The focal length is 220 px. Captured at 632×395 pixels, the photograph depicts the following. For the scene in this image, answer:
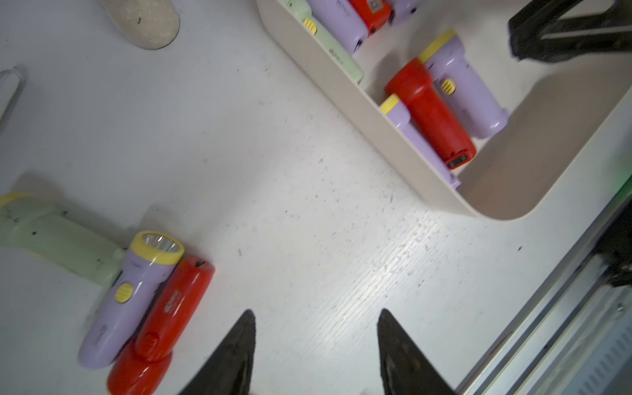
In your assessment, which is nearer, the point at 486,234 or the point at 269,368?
the point at 269,368

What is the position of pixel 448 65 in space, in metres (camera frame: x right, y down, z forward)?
(0.146, -0.130, 0.242)

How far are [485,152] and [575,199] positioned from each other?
0.455ft

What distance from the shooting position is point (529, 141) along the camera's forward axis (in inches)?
10.17

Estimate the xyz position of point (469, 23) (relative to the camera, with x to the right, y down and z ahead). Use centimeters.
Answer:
(20.2, -20.7, 28.9)

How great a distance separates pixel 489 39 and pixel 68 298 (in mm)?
575

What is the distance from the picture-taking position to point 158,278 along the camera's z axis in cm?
21.3

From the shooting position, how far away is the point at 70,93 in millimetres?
248

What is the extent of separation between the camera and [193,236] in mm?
250

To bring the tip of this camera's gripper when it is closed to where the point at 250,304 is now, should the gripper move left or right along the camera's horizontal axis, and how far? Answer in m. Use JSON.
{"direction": "left", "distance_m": 0.073}

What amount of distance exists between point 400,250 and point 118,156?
339mm

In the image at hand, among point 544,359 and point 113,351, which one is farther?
point 544,359

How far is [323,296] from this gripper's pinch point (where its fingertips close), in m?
0.174

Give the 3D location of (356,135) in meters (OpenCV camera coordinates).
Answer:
(0.051, -0.066, 0.272)

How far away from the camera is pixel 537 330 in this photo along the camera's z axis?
10.81 inches

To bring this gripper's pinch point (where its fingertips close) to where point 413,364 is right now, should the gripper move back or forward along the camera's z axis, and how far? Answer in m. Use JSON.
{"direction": "back", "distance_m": 0.030}

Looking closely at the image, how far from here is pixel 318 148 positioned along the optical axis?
26.7 cm

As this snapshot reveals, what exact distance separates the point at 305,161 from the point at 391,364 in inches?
8.32

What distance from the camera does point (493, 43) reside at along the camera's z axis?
29.0 centimetres

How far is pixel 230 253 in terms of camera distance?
0.252 m

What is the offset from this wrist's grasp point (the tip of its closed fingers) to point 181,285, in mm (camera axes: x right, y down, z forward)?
(-127, 33, 117)

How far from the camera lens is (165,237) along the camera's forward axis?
0.238 meters

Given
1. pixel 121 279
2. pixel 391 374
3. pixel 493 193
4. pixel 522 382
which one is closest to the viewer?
pixel 391 374

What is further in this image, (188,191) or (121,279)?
(188,191)

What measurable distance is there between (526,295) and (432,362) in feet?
0.473

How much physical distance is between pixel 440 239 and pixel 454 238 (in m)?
0.018

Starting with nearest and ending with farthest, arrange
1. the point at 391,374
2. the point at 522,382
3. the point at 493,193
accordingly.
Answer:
the point at 391,374 < the point at 493,193 < the point at 522,382
